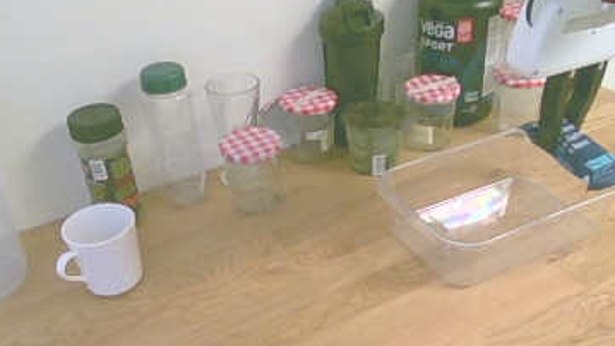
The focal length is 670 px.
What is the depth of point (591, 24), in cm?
62.8
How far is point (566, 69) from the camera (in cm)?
65.2
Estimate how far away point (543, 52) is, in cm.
60.6
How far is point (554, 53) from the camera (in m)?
0.616
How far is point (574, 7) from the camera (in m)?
0.597
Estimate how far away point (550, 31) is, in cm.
59.6
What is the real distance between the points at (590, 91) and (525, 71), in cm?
12.1
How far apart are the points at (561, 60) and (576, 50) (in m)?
0.020
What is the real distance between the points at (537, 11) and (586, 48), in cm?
8.1
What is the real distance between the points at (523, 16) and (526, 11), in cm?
1.3
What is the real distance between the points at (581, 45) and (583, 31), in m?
0.014
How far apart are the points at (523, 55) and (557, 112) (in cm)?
10.2
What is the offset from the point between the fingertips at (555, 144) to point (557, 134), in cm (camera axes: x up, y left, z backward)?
0.7, 0.9, 2.8
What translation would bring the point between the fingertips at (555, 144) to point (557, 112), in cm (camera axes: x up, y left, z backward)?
2.7, 1.5, 4.5
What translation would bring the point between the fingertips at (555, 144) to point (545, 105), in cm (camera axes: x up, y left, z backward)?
3.6, 2.4, 3.5
